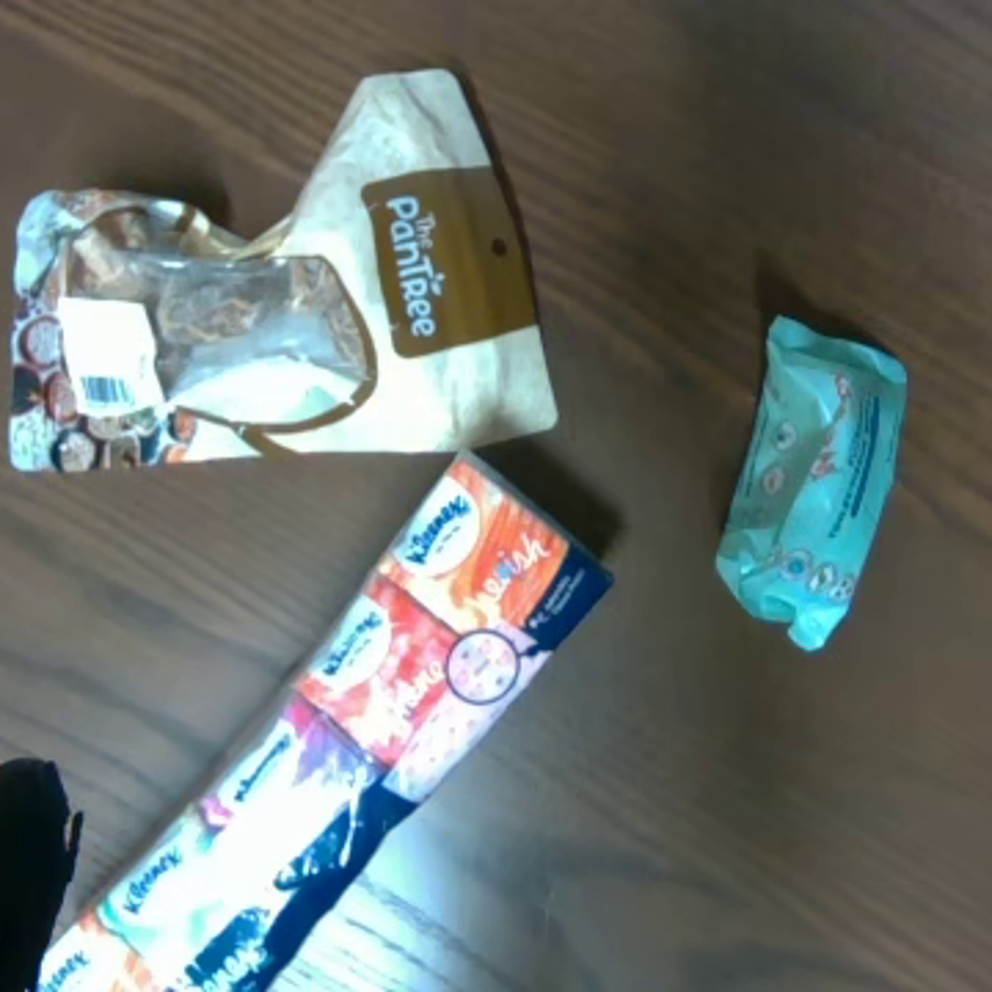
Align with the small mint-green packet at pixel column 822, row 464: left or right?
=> right
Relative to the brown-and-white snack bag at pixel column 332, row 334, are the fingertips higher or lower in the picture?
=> Lower.
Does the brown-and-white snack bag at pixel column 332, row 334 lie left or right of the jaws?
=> left
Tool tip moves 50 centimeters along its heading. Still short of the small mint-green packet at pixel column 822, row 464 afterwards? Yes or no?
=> No.
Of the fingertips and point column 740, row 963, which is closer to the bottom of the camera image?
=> Point column 740, row 963.
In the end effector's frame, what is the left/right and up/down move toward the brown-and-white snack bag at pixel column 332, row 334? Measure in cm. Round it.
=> left by 6 and down by 3
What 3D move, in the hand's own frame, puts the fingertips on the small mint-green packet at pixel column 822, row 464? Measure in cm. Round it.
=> right by 13, down by 7 and forward by 24
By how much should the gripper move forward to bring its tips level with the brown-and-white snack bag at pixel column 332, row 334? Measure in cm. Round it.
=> 28
